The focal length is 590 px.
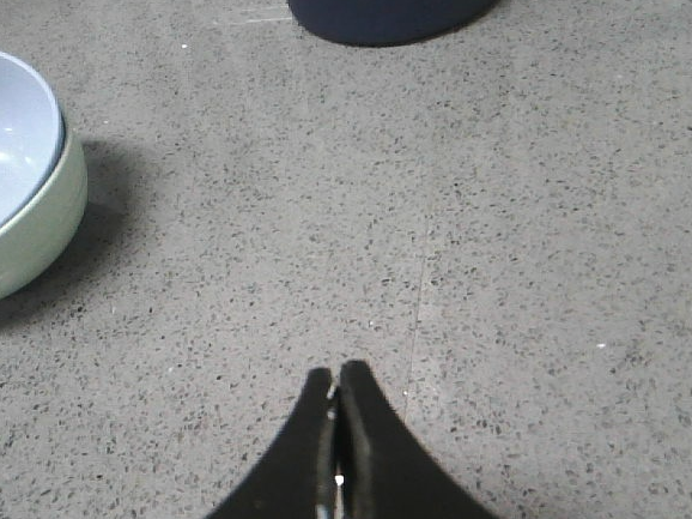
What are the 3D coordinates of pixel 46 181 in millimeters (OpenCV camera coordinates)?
(-134, -35, 261)

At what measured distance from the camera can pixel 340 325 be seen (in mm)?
258

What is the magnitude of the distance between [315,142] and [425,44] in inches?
4.09

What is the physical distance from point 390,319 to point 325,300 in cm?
3.2

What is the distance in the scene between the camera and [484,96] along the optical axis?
33.4 centimetres

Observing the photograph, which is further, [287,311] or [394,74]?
[394,74]

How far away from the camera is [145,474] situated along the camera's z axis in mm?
232

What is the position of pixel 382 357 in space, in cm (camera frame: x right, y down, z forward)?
(1.5, 4.1, 24.6)

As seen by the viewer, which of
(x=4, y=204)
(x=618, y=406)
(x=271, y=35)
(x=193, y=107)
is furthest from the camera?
(x=271, y=35)

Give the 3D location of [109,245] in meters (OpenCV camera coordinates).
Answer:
(-0.125, -0.008, 0.312)

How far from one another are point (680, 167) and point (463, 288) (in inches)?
4.73

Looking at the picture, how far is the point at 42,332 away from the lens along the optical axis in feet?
0.93

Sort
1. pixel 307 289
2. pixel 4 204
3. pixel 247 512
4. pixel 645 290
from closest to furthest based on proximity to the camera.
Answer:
pixel 247 512 < pixel 645 290 < pixel 307 289 < pixel 4 204

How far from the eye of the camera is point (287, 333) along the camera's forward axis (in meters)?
0.26

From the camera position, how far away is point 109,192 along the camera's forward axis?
0.34 m

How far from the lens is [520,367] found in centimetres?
23.3

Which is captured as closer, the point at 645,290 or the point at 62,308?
the point at 645,290

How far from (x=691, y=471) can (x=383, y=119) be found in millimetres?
223

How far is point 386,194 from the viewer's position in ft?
0.99

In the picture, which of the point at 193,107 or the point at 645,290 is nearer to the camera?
the point at 645,290

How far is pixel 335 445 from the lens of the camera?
8.8 centimetres

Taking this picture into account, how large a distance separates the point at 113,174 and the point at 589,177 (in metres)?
0.26

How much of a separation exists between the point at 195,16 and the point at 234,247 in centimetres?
23.7
